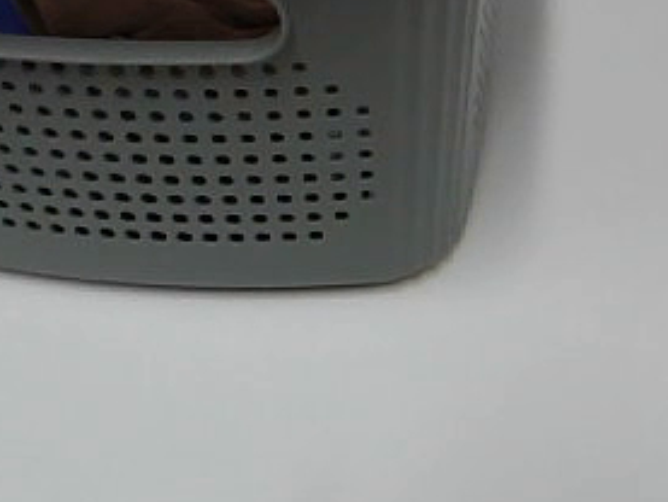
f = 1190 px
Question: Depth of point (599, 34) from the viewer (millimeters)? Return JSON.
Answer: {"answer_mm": 599}

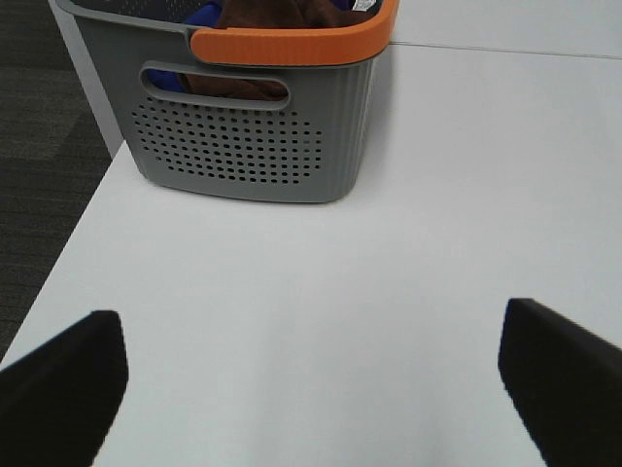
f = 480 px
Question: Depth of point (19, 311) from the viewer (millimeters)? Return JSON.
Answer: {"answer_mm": 1188}

